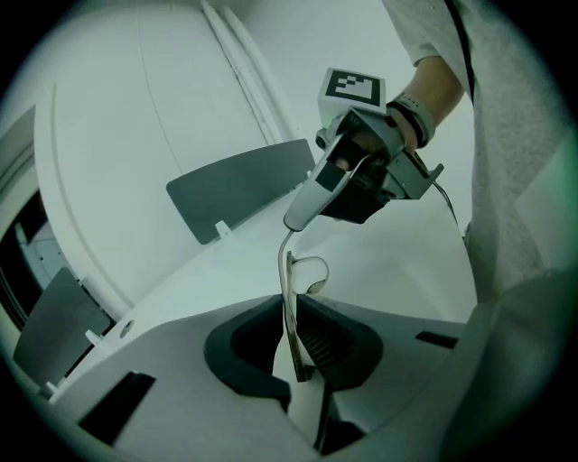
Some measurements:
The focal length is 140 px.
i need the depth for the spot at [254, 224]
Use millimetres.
Approx. 463 mm
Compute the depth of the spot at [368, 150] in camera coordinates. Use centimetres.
Approx. 11.4 cm
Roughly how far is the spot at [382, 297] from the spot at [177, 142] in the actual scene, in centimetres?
Approx. 76.5 cm
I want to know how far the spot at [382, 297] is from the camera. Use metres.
Approx. 0.108 m
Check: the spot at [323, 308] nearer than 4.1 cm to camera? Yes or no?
No
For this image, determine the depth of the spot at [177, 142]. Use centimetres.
Approx. 41.6 cm
